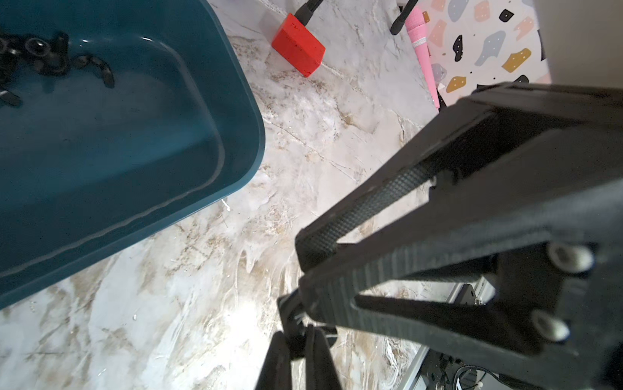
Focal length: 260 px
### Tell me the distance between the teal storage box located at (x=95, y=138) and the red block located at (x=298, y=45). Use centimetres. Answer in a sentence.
The segment joining the teal storage box located at (x=95, y=138) and the red block located at (x=298, y=45) has a length of 21.8 cm.

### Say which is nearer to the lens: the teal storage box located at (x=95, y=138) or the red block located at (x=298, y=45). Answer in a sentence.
From the camera's viewpoint, the closer of the teal storage box located at (x=95, y=138) and the red block located at (x=298, y=45) is the teal storage box.

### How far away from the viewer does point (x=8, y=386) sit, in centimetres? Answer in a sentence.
The estimated depth of point (x=8, y=386) from the camera is 14.1 cm.

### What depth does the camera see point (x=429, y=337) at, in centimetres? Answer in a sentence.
The camera's distance to point (x=429, y=337) comes out to 7.3 cm.

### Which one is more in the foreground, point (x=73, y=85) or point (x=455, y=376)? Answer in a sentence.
Point (x=73, y=85) and point (x=455, y=376) differ in depth, and the closer of them is point (x=73, y=85).

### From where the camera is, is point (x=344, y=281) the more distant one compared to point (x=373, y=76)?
no

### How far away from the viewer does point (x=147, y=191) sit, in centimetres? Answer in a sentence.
Relative to the camera, point (x=147, y=191) sits at a depth of 19.9 cm.

